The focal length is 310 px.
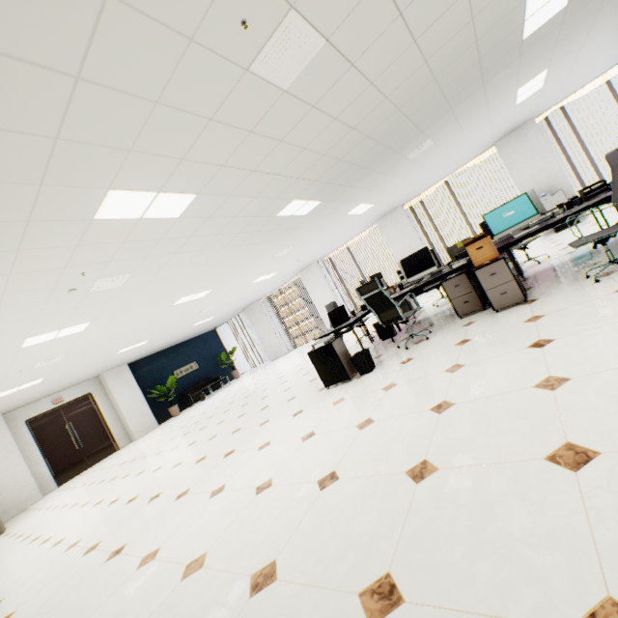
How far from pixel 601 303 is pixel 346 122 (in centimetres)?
326

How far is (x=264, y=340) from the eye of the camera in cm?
1555

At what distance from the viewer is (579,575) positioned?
99 centimetres

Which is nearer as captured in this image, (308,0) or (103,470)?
(308,0)

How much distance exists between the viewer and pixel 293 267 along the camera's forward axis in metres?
11.5

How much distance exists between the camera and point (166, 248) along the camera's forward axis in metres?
4.55

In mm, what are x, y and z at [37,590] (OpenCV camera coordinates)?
(-2708, 2804, 3078)

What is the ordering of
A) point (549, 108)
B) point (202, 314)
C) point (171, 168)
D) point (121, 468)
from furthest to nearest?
point (202, 314), point (549, 108), point (121, 468), point (171, 168)

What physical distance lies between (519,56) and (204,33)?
4823 mm

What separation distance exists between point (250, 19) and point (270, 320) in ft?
45.0

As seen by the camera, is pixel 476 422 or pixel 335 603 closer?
pixel 335 603

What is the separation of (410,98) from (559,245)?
15.5 ft

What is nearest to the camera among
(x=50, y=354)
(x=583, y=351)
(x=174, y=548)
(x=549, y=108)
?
(x=583, y=351)

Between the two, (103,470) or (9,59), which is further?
(103,470)

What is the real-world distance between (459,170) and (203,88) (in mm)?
9847

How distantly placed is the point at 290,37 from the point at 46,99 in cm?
165

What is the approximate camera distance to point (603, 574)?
3.16 ft

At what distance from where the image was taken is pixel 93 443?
11.6 meters

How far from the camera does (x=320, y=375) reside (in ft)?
15.6

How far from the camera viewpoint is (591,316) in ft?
8.73

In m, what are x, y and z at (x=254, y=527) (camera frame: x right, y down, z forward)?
(-0.39, 1.55, 2.19)

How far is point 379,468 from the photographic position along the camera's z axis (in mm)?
2100

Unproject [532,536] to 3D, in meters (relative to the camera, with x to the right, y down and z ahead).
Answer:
(0.85, 0.87, 1.18)
